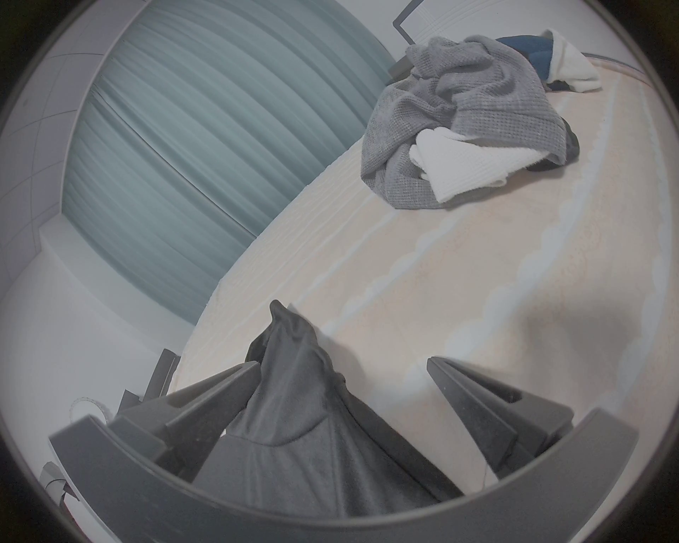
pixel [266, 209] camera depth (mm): 1312
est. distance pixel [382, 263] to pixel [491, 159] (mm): 127
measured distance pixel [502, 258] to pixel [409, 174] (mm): 127
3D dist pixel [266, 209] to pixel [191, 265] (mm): 997
